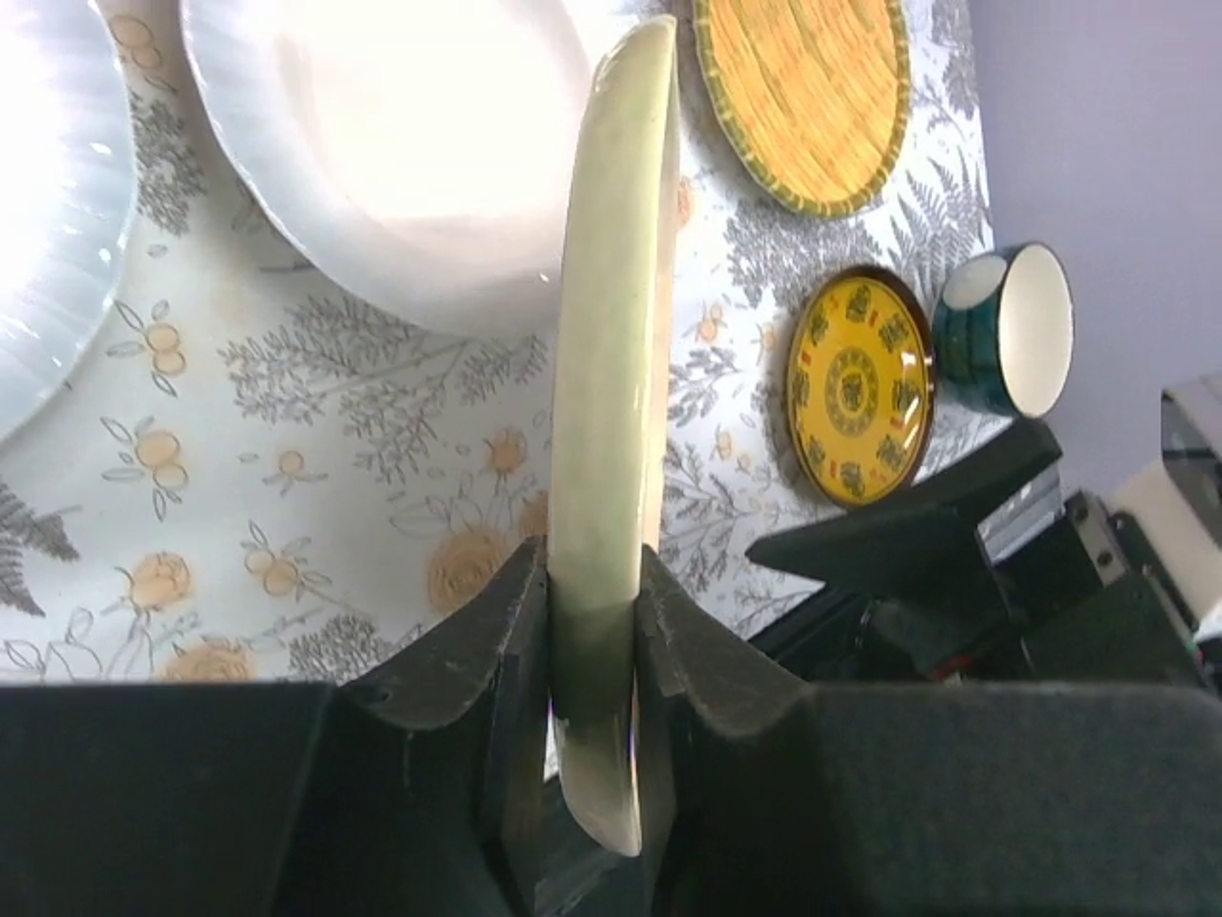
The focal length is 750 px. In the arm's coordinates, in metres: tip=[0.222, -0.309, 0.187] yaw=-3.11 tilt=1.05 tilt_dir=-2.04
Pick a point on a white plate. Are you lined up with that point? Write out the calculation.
White plate: at (65, 153)
Spot straight below the gripper: (307, 508)
Error right in the picture: about -0.077 m
Error up in the picture: about 0.099 m
Picture right, in the arm's axes = (cos(yaw), sin(yaw)) = (cos(-3.11), sin(-3.11)) = (-1.000, -0.032)
Picture up, in the arm's axes = (-sin(yaw), cos(yaw)) = (0.032, -1.000)
Move = error right * picture right + error up * picture up = -0.077 * (-1.000, -0.032) + 0.099 * (0.032, -1.000) = (0.080, -0.097) m
Goal = tip + move = (0.222, -0.309) + (0.080, -0.097) = (0.302, -0.406) m
Length of the move = sqrt(0.080^2 + (-0.097)^2) = 0.126 m
Lined up (within 0.02 m)? 0.126 >= 0.02, so no
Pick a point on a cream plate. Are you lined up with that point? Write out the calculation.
Cream plate: at (613, 348)
Spot straight below the gripper: (307, 508)
Error right in the picture: about -0.020 m (measured in the arm's xy plane; from this camera angle, the point appears right of the landing spot)
Error up in the picture: about 0.036 m
Picture right, in the arm's axes = (cos(yaw), sin(yaw)) = (cos(-3.11), sin(-3.11)) = (-1.000, -0.032)
Picture up, in the arm's axes = (-sin(yaw), cos(yaw)) = (0.032, -1.000)
Move = error right * picture right + error up * picture up = -0.020 * (-1.000, -0.032) + 0.036 * (0.032, -1.000) = (0.021, -0.035) m
Goal = tip + move = (0.222, -0.309) + (0.021, -0.035) = (0.243, -0.344) m
Length of the move = sqrt(0.021^2 + (-0.035)^2) = 0.041 m
Lined up (within 0.02 m)? 0.041 >= 0.02, so no
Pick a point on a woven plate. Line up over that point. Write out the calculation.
Woven plate: at (808, 85)
Spot straight below the gripper: (307, 508)
Error right in the picture: about 0.265 m
Error up in the picture: about 0.228 m
Picture right, in the arm's axes = (cos(yaw), sin(yaw)) = (cos(-3.11), sin(-3.11)) = (-1.000, -0.032)
Picture up, in the arm's axes = (-sin(yaw), cos(yaw)) = (0.032, -1.000)
Move = error right * picture right + error up * picture up = 0.265 * (-1.000, -0.032) + 0.228 * (0.032, -1.000) = (-0.258, -0.236) m
Goal = tip + move = (0.222, -0.309) + (-0.258, -0.236) = (-0.036, -0.545) m
Length of the move = sqrt((-0.258)^2 + (-0.236)^2) = 0.350 m
Lined up before the move (within 0.02 m)? 0.350 >= 0.02, so no
